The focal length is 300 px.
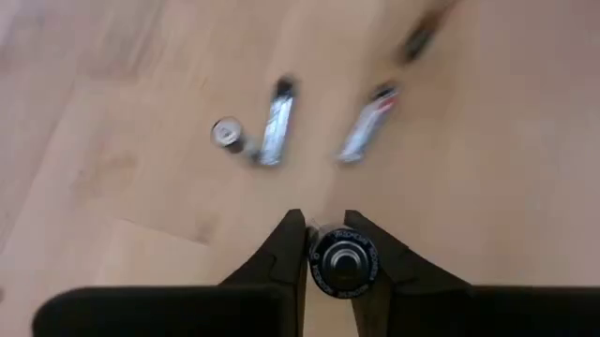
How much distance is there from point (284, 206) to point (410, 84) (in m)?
0.083

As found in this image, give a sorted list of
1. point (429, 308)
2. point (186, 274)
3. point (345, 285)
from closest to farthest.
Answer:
point (429, 308)
point (345, 285)
point (186, 274)

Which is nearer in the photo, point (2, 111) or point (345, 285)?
point (345, 285)

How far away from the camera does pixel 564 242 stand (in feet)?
0.426

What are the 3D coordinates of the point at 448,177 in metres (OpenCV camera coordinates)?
(0.066, 0.002, 0.137)

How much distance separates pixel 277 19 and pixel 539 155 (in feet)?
0.460

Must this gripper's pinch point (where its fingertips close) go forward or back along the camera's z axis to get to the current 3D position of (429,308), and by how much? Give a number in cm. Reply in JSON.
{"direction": "back", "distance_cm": 6.1}

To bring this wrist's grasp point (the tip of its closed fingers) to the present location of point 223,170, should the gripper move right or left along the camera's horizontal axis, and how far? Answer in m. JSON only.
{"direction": "left", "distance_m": 0.047}

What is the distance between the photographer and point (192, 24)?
0.508 ft

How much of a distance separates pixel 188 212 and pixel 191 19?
0.099 meters

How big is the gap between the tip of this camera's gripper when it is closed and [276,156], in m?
0.046

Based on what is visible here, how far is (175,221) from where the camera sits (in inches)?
5.45

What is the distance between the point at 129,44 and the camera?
0.154m

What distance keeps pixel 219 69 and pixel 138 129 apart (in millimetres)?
49

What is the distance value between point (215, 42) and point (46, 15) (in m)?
0.093

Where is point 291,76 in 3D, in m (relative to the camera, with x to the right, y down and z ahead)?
(-0.006, -0.047, 0.148)

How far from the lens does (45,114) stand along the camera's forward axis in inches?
5.90

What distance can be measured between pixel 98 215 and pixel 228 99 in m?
0.081

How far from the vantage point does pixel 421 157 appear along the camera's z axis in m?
0.139

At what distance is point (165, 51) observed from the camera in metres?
0.153

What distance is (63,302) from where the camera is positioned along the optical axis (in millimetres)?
33

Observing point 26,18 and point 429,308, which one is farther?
point 26,18

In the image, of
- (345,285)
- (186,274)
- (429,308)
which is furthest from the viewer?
(186,274)

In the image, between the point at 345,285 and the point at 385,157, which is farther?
the point at 385,157

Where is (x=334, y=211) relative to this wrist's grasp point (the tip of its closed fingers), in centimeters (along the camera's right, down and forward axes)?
(0.4, -0.2, 2.7)

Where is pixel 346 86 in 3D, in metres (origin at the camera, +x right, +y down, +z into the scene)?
(0.021, -0.041, 0.146)

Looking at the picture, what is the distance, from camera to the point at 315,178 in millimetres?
139
